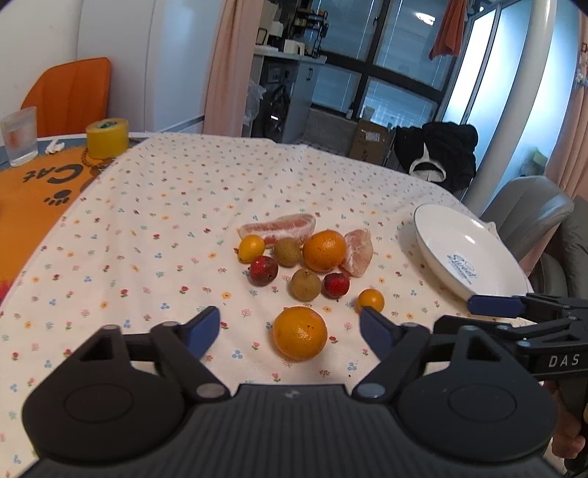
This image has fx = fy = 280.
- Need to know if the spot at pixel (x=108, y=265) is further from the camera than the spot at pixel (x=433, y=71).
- no
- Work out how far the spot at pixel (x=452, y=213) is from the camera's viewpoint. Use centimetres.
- 38.9 centimetres
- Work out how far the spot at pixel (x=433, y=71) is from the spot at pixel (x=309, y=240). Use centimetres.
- 284.3 centimetres
